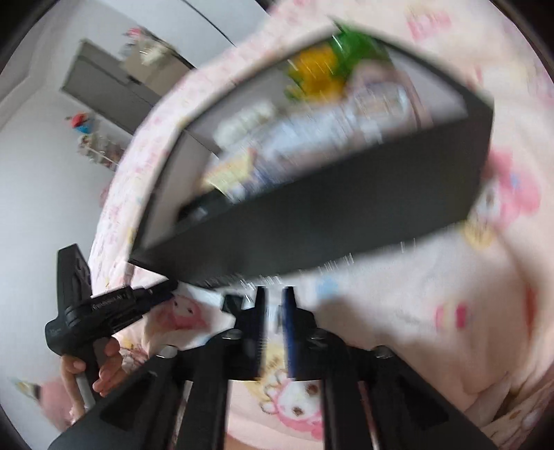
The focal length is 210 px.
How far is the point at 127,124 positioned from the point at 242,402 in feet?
10.722

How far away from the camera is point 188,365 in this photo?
6.5 centimetres

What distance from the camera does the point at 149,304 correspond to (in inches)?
8.05

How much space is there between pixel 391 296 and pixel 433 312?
0.033 meters

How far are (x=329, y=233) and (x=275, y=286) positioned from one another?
0.277 feet

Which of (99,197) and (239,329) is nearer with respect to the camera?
(239,329)

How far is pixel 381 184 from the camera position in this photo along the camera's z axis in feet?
0.266

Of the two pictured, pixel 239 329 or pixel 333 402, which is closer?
pixel 333 402

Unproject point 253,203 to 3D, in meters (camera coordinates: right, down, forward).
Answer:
(-0.009, -0.014, 0.095)

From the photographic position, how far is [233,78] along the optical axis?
47.0 cm

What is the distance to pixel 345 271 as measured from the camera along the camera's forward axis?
0.509ft

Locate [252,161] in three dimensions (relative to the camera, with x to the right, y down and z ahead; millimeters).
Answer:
(-22, -77, 213)

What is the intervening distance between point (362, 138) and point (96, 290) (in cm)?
79.5

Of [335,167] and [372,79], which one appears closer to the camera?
[335,167]

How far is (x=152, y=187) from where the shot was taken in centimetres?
23.4

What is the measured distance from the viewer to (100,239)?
0.710 m

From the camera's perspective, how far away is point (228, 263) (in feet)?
0.537

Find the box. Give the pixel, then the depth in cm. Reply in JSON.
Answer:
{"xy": [329, 215], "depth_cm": 10.3}
